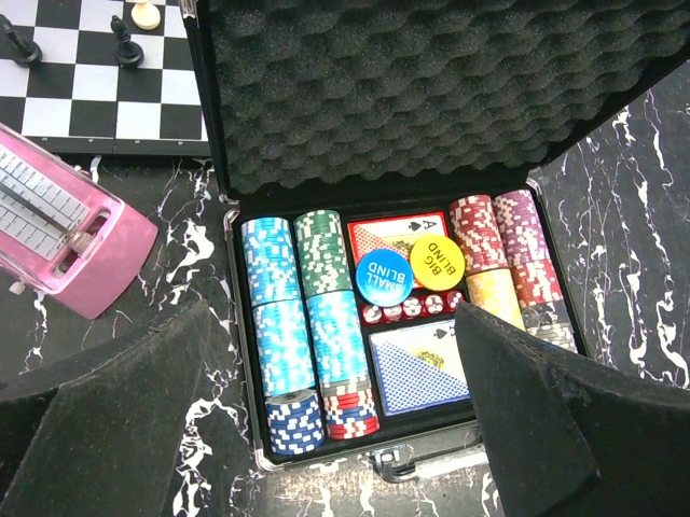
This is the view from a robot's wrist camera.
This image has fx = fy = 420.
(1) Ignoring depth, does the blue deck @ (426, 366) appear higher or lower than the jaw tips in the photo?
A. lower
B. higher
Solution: A
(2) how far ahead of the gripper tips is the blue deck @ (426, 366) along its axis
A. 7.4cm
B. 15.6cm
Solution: A
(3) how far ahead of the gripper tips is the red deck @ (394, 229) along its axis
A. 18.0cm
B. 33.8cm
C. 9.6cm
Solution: A
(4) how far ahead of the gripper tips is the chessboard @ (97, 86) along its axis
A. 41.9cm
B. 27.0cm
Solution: B
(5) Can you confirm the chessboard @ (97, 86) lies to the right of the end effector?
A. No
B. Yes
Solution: A
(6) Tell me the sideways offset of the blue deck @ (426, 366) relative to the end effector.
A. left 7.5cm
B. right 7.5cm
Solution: B
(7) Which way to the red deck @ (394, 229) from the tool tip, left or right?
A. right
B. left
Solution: A
